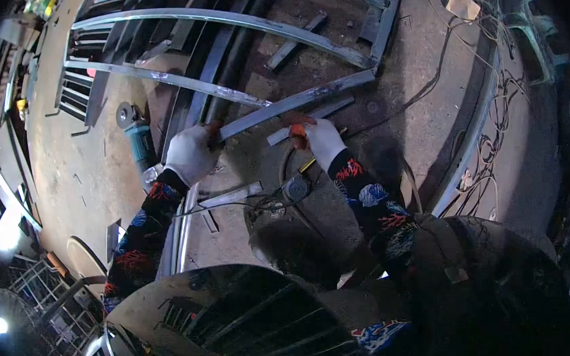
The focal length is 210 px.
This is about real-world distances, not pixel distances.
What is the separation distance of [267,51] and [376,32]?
280 mm

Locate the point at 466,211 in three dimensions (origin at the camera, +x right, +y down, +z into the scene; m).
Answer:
(0.646, 0.112, 0.515)

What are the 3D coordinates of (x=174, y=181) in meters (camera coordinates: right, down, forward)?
(-0.205, 0.006, 0.348)

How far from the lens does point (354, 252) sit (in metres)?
0.57

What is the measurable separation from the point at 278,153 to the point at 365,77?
0.950ft

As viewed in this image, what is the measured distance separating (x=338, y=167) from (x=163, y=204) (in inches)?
13.08

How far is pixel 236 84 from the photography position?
0.48m

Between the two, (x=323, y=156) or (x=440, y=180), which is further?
(x=440, y=180)

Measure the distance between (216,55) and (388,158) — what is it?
50.4cm

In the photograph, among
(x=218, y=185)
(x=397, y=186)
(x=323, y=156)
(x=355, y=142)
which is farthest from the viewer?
(x=218, y=185)

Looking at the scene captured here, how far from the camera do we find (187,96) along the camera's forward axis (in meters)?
0.50

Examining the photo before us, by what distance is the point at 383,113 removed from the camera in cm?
48.5

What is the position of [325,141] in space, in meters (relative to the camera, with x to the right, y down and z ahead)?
(0.076, -0.068, 0.380)

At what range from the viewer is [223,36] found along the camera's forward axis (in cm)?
43.6

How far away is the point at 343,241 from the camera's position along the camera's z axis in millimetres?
569

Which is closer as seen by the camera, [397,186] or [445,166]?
[397,186]

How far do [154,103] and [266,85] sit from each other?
35.1cm

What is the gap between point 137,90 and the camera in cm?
50.7

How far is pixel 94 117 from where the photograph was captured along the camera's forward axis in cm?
53.4

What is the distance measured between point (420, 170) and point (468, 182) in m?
0.23

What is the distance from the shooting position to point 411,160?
515 millimetres

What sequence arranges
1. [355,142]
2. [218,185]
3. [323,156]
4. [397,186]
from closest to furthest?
[323,156]
[397,186]
[355,142]
[218,185]
